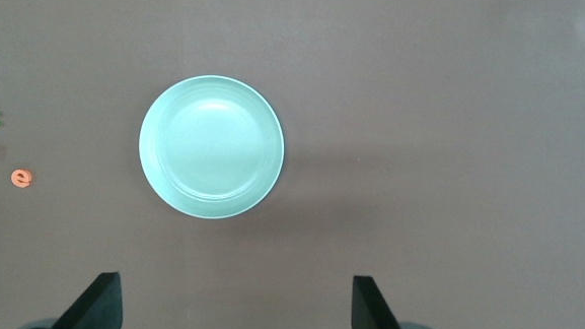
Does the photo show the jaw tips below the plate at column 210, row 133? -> Yes.
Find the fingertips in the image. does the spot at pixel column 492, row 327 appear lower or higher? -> The spot at pixel column 492, row 327 is lower in the image.
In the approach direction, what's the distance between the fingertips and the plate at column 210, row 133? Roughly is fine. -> That'd be 40 cm.
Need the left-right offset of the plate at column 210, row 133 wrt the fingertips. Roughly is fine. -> For the plate at column 210, row 133: 6 cm to the left.
